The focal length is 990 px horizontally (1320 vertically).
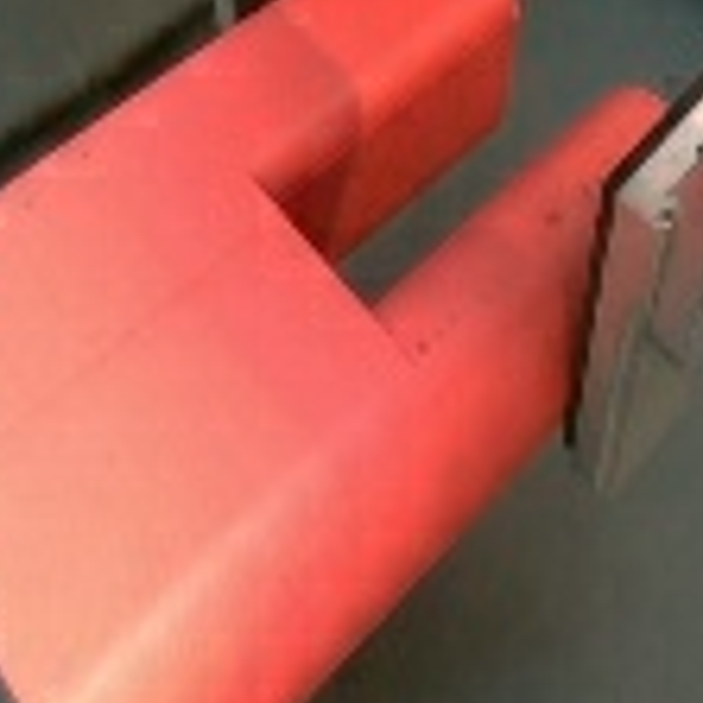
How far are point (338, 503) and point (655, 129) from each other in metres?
0.050

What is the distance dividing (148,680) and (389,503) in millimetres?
33

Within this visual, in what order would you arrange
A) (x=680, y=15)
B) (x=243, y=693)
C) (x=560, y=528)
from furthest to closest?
(x=680, y=15), (x=560, y=528), (x=243, y=693)

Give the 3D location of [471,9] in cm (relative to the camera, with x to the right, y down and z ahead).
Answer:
(1.9, -4.1, 15.8)

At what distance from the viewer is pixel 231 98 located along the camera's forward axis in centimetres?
14.7

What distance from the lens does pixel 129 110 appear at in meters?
0.145

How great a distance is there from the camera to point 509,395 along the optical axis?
12.9 centimetres

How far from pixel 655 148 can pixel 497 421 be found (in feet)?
0.107

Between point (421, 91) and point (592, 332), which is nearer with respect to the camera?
point (592, 332)

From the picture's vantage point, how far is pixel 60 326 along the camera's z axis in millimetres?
125

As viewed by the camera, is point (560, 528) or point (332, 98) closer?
point (332, 98)

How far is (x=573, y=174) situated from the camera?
0.462ft

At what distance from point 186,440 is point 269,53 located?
0.054m

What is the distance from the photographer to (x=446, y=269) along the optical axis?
13.4 centimetres

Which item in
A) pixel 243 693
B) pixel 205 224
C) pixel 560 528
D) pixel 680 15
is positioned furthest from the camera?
pixel 680 15

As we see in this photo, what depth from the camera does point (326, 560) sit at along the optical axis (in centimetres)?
11.4

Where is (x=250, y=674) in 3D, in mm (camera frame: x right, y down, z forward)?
(-11, 27, 110)

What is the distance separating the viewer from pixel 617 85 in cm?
23.8

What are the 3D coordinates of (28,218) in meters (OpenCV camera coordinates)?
(-0.043, -0.013, 0.134)

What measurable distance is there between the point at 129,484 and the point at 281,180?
4.4cm

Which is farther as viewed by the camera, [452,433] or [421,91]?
[421,91]

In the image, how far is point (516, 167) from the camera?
0.742ft

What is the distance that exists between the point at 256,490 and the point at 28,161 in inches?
5.54
